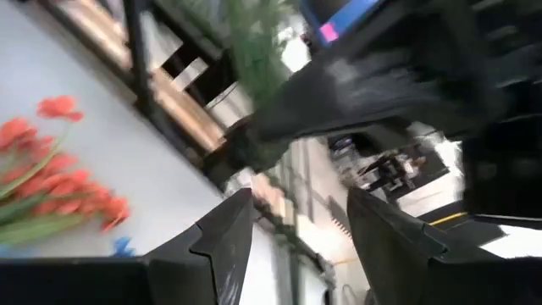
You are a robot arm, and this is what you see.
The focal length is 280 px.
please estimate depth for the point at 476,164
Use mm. 137 mm.
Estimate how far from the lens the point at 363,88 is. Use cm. 10.3 cm.
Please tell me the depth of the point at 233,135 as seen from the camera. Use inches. 17.5 in.
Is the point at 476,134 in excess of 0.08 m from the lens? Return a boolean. True
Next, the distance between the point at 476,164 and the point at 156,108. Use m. 0.398 m.
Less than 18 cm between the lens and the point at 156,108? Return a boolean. False
